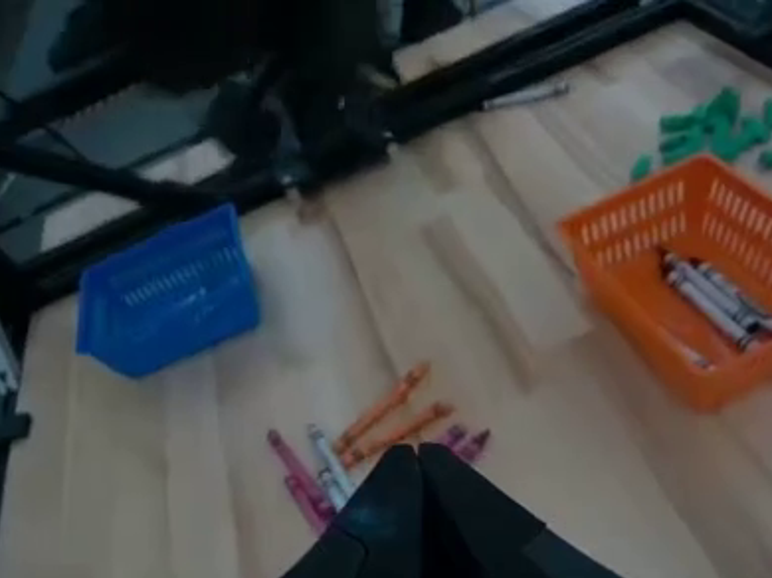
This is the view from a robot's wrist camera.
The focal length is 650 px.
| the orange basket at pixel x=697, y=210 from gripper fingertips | 42 centimetres |
